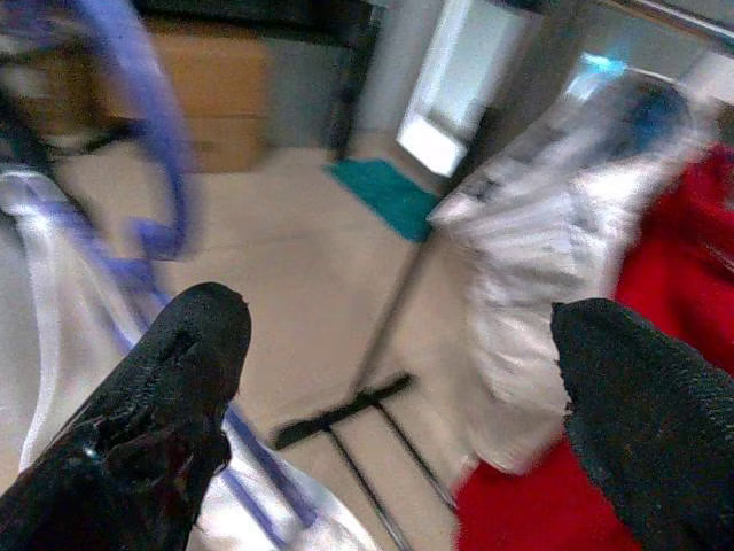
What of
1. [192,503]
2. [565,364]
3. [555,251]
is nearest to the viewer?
[192,503]

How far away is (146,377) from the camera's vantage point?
6.6cm

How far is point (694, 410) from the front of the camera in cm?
6.4

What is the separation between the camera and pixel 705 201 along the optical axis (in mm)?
439

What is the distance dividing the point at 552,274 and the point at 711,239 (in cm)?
15.3

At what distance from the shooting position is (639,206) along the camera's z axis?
1.375 ft

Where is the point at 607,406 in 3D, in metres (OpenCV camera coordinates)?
(0.043, 0.024, 0.081)

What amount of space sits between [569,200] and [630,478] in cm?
38.4

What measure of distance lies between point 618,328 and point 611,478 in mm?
26

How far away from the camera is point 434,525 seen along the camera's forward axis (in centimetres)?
90.9

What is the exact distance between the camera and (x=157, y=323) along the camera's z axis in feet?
0.263

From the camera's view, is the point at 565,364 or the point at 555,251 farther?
the point at 555,251

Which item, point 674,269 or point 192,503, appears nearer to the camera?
point 192,503

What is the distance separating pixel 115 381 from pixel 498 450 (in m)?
0.627

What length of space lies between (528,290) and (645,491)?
40.7 cm

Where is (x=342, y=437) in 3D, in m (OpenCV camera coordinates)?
(-0.055, 0.367, 1.002)

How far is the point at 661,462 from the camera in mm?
68

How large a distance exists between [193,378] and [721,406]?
7.6 cm

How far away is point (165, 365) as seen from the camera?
0.228 ft

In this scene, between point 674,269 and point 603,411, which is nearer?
point 603,411

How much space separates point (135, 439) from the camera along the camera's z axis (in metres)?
0.060

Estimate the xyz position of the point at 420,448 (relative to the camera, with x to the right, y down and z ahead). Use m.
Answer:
(0.120, 0.403, 1.037)

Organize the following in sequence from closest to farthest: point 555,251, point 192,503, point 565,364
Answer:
point 192,503, point 565,364, point 555,251
